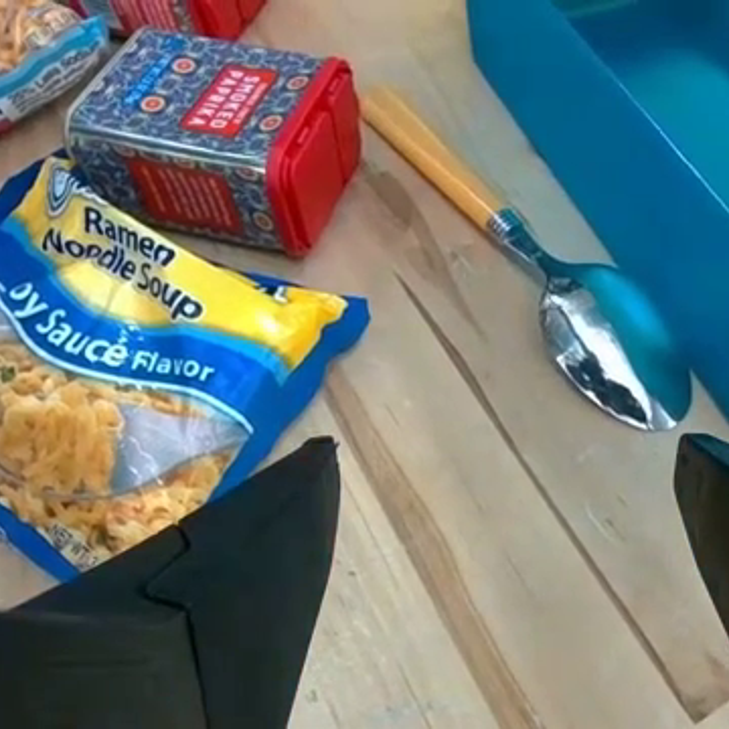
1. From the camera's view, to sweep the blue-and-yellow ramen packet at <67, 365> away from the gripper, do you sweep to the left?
Yes
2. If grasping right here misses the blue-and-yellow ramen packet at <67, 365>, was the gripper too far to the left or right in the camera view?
Right
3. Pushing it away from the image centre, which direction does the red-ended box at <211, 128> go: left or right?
Left
